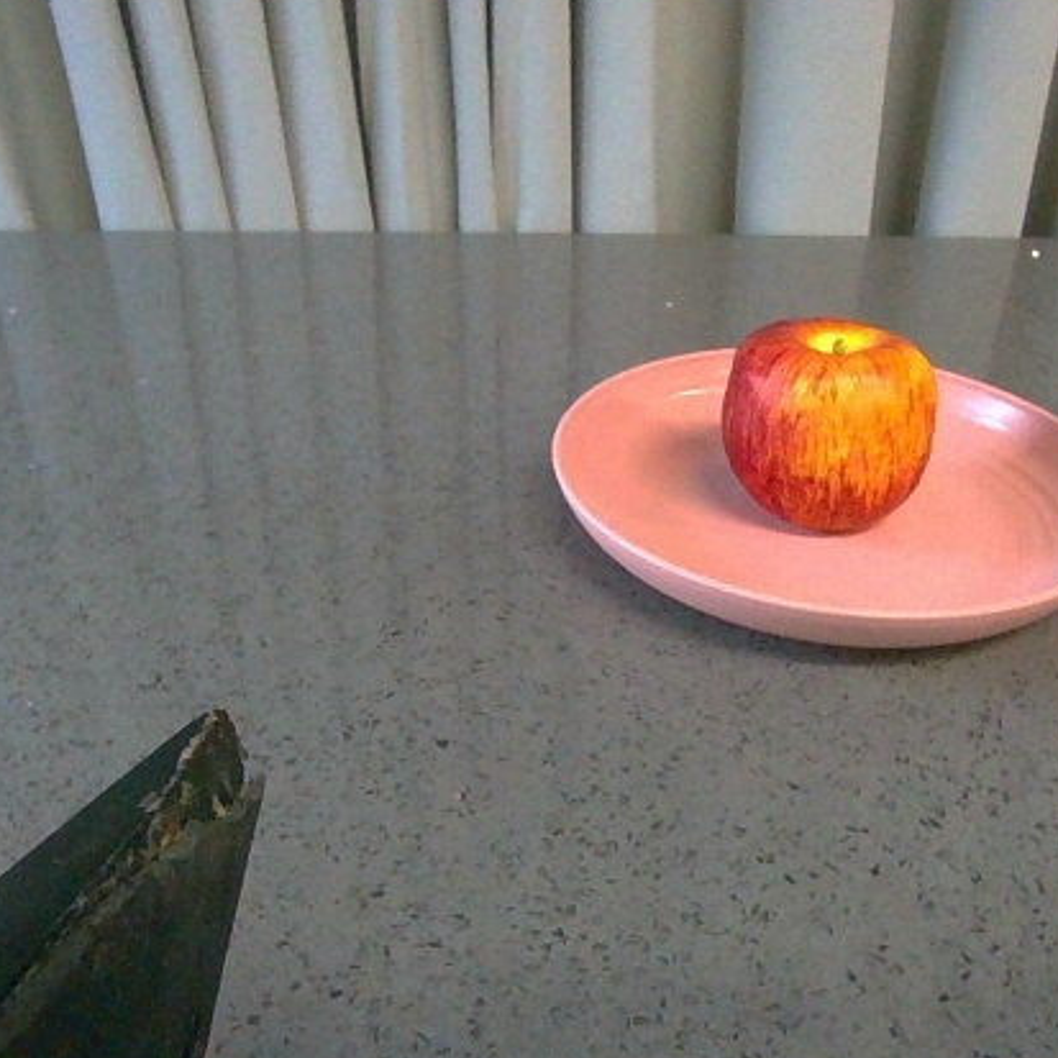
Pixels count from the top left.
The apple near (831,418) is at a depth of 31.9 centimetres.
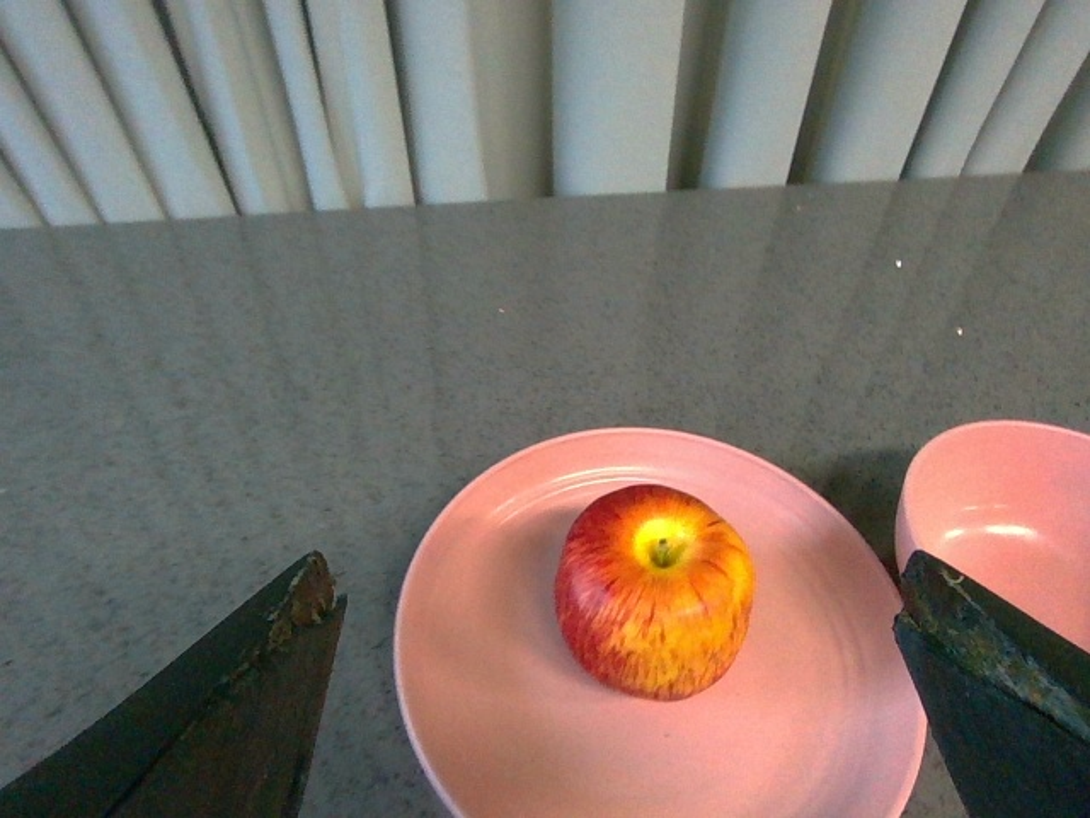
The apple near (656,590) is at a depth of 22.0 centimetres.
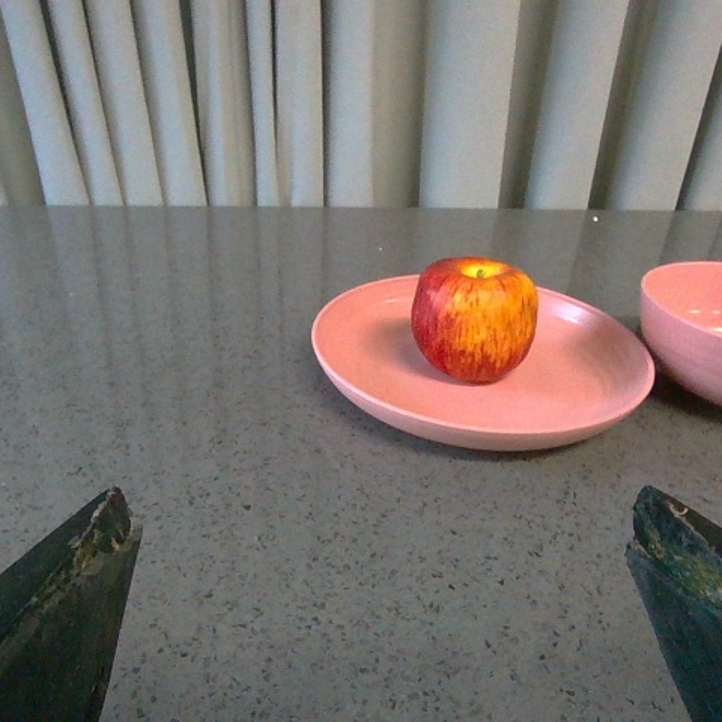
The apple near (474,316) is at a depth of 31.8 centimetres.
